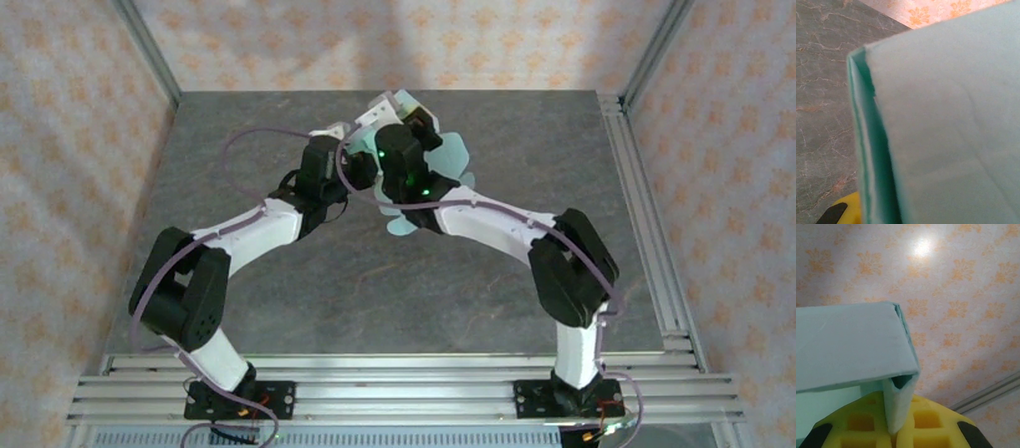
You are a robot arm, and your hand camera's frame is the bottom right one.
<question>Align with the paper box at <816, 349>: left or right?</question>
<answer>Hmm, left.</answer>
